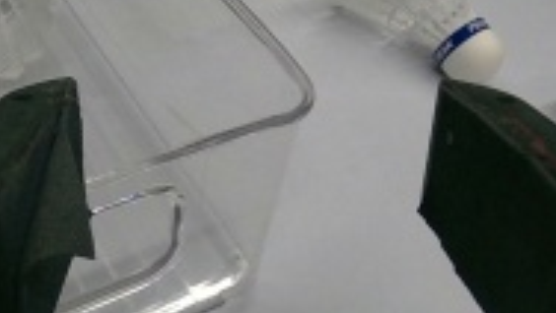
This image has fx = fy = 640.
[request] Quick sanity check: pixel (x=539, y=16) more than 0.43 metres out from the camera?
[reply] No
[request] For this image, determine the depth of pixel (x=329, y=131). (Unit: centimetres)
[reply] 25.2
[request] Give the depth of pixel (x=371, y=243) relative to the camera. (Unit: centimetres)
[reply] 21.7
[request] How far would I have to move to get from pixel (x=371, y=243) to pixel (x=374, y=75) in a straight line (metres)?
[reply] 0.091
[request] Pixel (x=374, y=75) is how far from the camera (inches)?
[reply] 11.1
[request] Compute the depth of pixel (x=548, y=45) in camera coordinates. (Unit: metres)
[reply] 0.322
